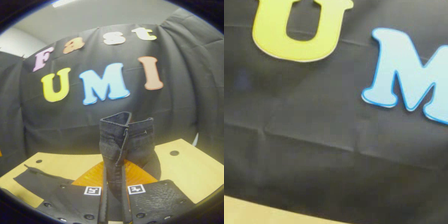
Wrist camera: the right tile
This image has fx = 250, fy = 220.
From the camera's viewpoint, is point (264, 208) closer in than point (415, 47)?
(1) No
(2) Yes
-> 2
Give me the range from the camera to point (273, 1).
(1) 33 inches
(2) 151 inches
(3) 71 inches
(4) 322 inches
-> 1
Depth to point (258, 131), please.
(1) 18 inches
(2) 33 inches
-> 2
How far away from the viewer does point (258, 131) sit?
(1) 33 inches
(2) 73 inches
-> 1
